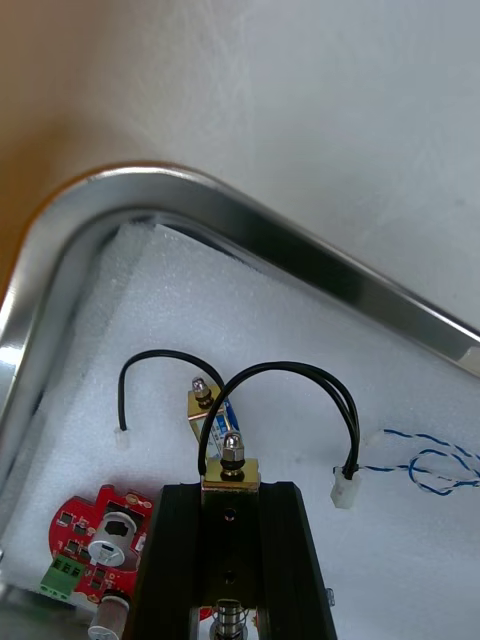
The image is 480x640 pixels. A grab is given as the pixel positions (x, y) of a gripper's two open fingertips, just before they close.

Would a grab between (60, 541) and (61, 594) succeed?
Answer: Yes

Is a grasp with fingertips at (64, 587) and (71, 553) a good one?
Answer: Yes

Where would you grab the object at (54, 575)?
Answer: [[60, 602], [68, 534]]

